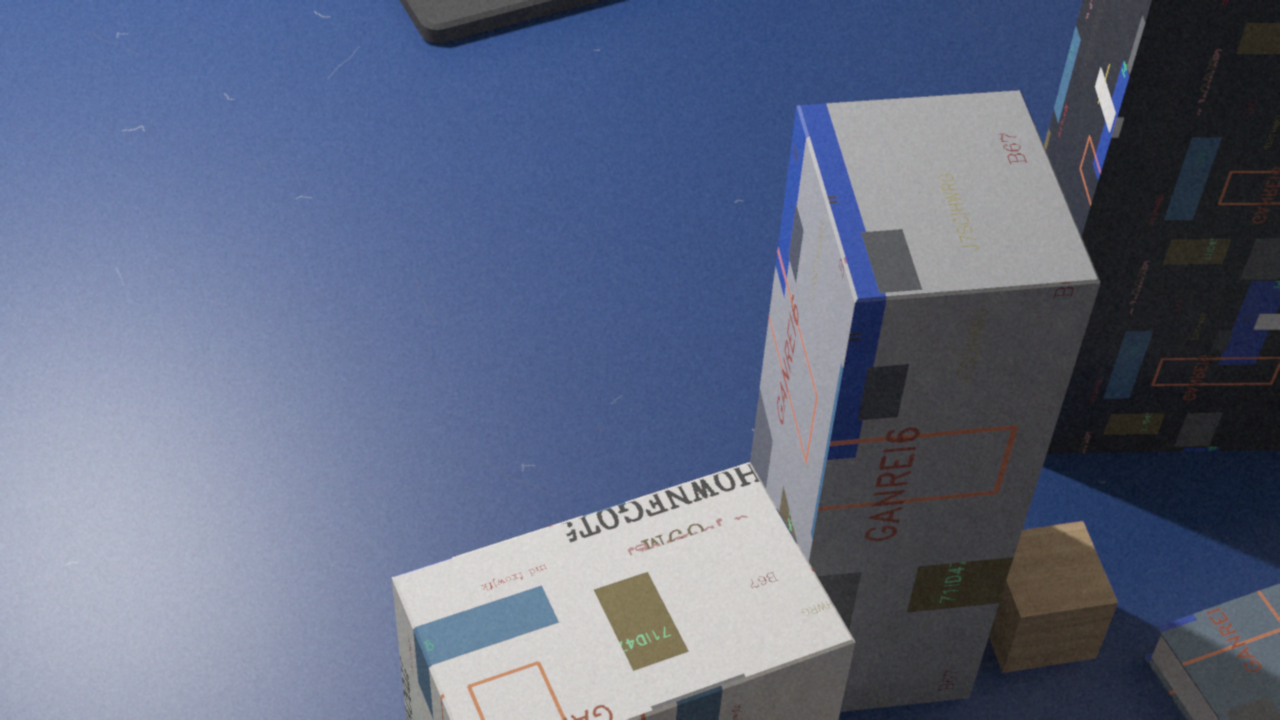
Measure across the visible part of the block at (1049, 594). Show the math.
Actual size: about 4.9 cm
Opposite edges: (1039, 527), (1060, 663)
Size in pixels = sqrt((1060 - 1039)^2 + (663 - 527)^2) = 138 px
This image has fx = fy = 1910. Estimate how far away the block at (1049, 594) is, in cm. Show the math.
Distance from the camera = focal length * actual size / size in pixels = 1910 * 4.9 / 138 = 67.8 cm
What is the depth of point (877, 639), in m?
0.630
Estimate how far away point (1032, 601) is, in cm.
65.4
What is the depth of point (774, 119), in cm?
86.5
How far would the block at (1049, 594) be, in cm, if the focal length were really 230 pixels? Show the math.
Distance from the camera = focal length * actual size / size in pixels = 230 * 4.9 / 138 = 8.2 cm
